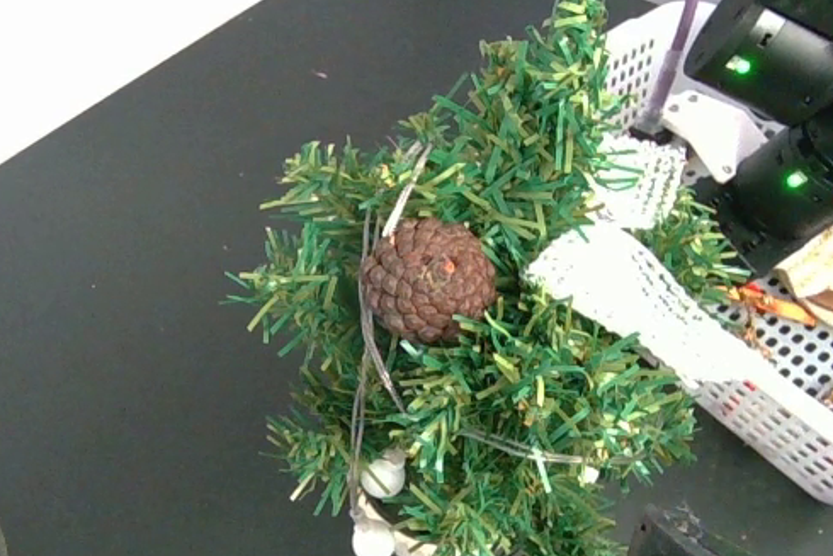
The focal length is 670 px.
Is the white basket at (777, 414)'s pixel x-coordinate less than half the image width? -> no
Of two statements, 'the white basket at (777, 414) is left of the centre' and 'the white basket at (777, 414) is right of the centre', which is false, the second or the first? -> the first
